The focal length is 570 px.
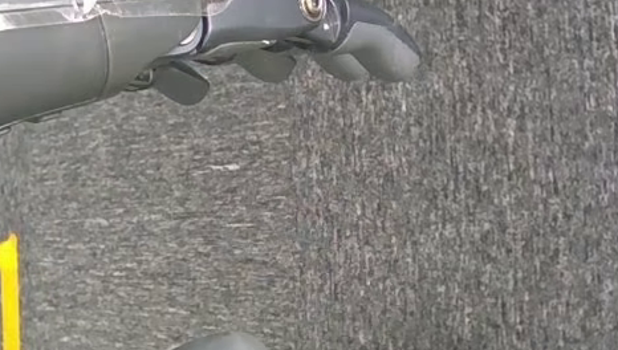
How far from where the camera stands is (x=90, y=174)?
0.607 meters

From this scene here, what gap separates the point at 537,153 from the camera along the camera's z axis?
0.427 meters

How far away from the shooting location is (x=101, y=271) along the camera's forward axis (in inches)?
23.01

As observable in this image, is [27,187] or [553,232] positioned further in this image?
[27,187]

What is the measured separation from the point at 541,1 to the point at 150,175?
384mm

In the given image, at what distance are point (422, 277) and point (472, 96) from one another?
5.78 inches

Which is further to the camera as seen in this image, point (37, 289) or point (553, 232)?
point (37, 289)

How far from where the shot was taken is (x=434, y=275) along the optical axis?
1.460ft

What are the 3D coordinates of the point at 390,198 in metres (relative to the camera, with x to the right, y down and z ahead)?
(0.066, 0.019, 0.468)

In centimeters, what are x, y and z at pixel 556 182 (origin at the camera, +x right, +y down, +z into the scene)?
(17.8, 0.6, 41.9)

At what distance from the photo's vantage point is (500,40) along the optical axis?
17.68 inches

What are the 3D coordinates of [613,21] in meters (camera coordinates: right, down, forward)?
(0.217, -0.109, 0.418)

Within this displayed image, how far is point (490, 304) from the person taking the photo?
426 mm

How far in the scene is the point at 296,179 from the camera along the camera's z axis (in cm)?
50.5

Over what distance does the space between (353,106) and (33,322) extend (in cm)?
42.6

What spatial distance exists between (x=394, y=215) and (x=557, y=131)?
135 millimetres

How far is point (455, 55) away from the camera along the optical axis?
462 mm

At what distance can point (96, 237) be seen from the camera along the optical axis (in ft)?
1.944

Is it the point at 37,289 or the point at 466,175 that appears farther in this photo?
the point at 37,289

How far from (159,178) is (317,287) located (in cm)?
20.0

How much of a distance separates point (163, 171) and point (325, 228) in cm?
18.5
